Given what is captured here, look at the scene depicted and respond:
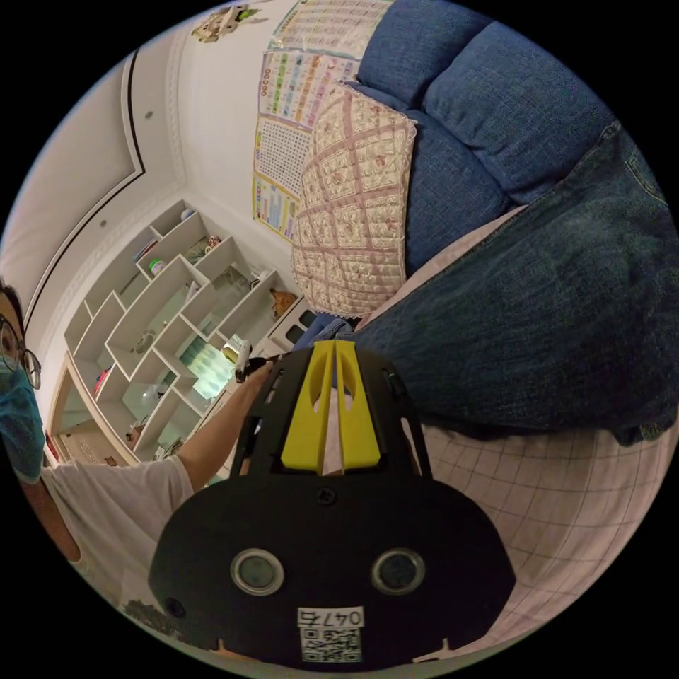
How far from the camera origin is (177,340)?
1761mm

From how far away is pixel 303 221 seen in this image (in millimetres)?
968

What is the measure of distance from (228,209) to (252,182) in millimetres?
823

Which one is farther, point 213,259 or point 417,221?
point 213,259

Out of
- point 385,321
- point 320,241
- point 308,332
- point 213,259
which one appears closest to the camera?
point 385,321

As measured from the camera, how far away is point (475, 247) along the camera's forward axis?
1.295 feet

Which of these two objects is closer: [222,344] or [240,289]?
[222,344]

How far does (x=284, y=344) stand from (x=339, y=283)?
1191 mm

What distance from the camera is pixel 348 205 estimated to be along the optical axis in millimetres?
647

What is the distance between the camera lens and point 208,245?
2.191 metres

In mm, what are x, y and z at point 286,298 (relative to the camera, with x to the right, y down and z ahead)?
(-657, -537, 2259)

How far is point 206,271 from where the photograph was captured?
6.745 feet

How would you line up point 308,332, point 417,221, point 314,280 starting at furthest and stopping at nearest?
1. point 308,332
2. point 314,280
3. point 417,221

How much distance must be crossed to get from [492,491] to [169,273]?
9.372 feet

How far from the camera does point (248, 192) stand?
1596mm

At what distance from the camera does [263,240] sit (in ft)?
6.939

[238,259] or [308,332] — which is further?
[238,259]

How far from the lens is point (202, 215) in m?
2.009

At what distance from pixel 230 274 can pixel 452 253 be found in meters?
3.123

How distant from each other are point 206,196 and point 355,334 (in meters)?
2.927

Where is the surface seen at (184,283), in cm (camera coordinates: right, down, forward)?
(-206.5, -79.6, 207.4)

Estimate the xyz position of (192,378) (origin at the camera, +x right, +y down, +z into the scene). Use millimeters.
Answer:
(-1658, 379, 1837)

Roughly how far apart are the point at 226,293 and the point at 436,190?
3.042 meters
